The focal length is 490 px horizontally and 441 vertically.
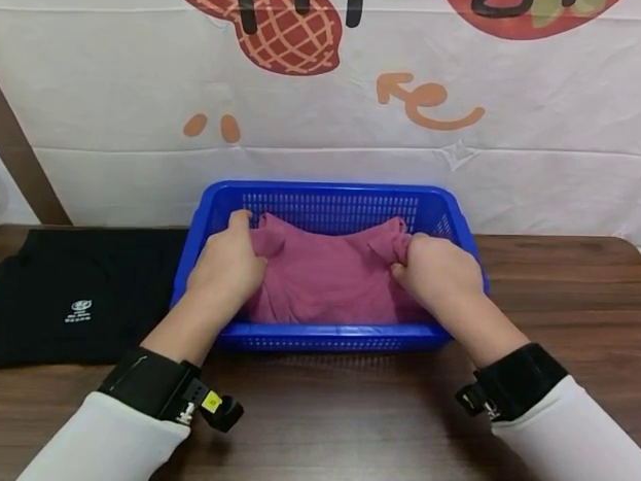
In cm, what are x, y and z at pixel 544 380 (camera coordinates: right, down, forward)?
(19.5, 13.4, 44.0)

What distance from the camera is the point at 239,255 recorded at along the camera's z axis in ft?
1.697

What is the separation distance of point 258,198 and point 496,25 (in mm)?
386

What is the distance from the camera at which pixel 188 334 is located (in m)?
0.459

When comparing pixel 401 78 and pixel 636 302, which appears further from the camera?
pixel 636 302

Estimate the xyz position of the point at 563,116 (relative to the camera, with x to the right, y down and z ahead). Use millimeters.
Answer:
(321, -181, 625)

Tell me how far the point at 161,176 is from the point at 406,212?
34.8 cm

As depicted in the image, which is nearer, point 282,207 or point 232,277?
point 232,277

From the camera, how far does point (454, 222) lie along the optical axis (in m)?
0.658

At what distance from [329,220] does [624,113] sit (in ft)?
1.406

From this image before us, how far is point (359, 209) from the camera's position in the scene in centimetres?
72.7

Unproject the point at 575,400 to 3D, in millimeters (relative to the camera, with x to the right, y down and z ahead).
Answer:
(219, 151, 435)

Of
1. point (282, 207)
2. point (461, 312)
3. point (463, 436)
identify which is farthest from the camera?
point (282, 207)

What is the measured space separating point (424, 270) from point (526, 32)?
0.326m

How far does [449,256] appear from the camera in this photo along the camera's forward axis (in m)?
0.539

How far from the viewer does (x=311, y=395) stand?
58.4 cm

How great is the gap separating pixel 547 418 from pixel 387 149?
40.1 cm

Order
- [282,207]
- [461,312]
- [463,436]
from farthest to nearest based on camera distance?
[282,207], [463,436], [461,312]

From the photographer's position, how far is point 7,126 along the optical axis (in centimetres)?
60.3

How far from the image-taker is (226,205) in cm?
67.3

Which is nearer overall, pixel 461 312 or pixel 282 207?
pixel 461 312

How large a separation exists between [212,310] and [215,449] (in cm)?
17.6

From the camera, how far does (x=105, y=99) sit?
564 millimetres
